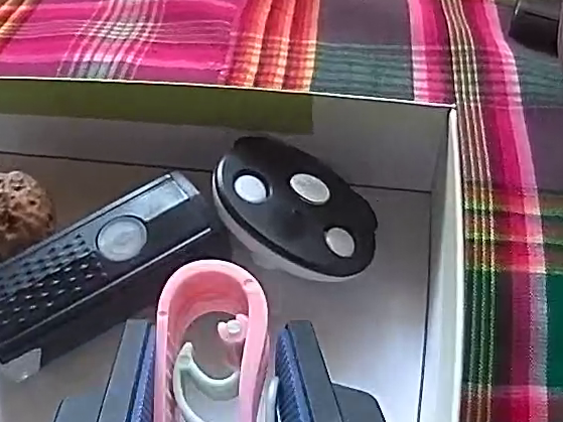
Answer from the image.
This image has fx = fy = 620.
Operator: If the black remote and the round black disc were accidentally swapped, on which side of the black remote would the round black disc then be, left or right?
Robot: Left.
Operator: If the round black disc were nudged slightly to the right in the image, would the gap between it and the walnut in the photo shrink?
Robot: No.
Operator: If the black remote were dragged vertically to the bottom of the photo, would the bottom-left quarter contain it?
Robot: Yes.
Operator: In normalised coordinates running from -1 at the left edge to +1 at the right edge, is the walnut's horizontal coordinate positive or negative?
Robot: Negative.
